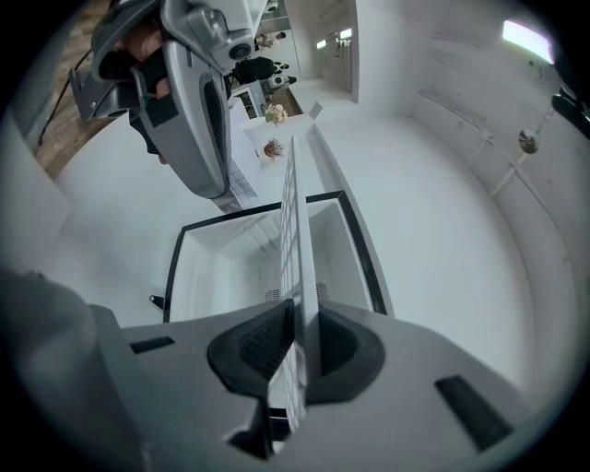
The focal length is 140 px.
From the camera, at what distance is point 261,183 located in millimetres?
1288

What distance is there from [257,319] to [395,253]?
88.9 centimetres

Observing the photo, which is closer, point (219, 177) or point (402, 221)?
point (219, 177)

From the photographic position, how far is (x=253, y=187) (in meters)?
1.106

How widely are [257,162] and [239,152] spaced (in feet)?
1.377

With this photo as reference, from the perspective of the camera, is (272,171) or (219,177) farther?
(272,171)

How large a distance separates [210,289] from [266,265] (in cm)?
19.9

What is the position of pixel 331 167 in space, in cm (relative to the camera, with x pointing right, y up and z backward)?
(33.4, 65.0, -128.3)

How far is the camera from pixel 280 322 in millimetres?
89

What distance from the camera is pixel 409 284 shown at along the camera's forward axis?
0.628 meters

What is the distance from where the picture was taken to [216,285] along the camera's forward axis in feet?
1.300

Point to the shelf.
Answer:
(294, 230)

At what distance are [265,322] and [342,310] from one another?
5.1 centimetres

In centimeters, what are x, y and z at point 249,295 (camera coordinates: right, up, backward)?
(-16.2, -21.0, -43.4)

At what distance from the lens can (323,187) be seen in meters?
1.187

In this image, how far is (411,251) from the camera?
705 mm

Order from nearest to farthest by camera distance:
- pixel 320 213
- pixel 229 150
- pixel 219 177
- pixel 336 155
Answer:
pixel 219 177 < pixel 229 150 < pixel 320 213 < pixel 336 155

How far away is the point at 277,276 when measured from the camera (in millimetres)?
455
